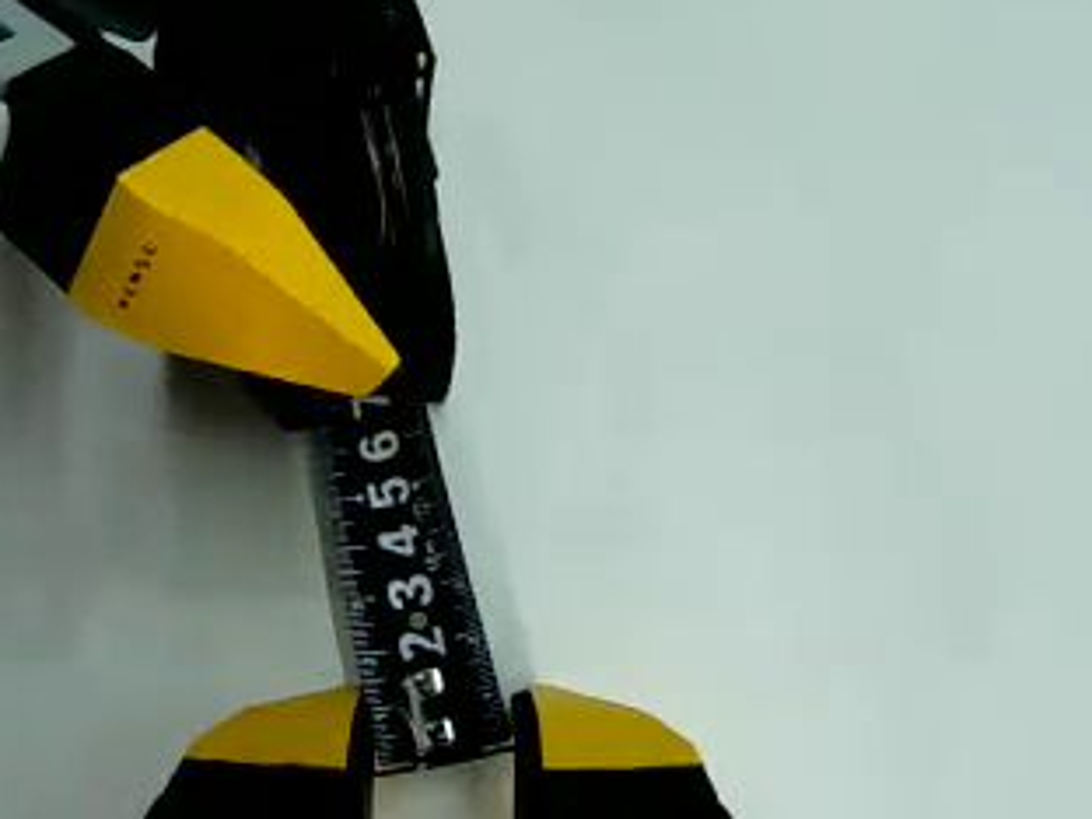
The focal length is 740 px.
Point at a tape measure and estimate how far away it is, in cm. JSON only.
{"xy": [418, 642], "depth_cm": 11.2}
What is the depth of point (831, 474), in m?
0.140
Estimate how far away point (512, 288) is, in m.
0.172
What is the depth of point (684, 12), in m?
0.225
